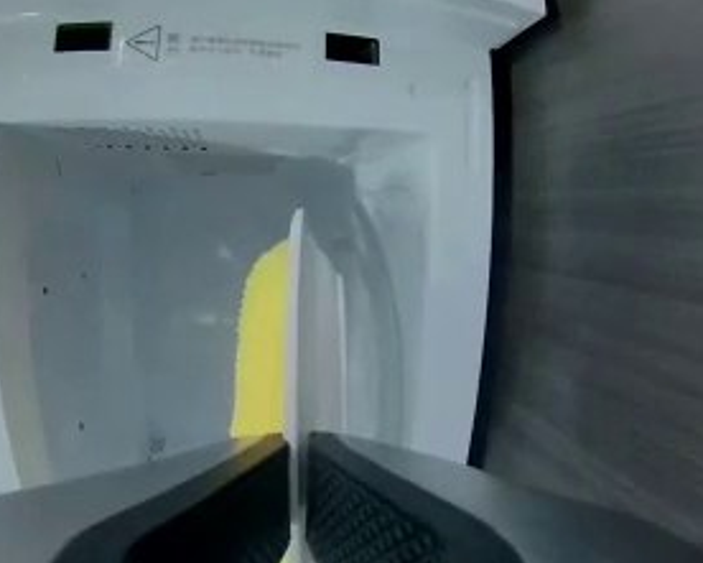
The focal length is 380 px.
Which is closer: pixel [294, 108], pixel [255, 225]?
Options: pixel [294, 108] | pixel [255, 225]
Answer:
pixel [294, 108]
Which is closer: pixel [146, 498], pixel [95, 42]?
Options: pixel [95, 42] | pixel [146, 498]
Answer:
pixel [146, 498]
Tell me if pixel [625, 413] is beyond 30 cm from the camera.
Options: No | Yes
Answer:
No
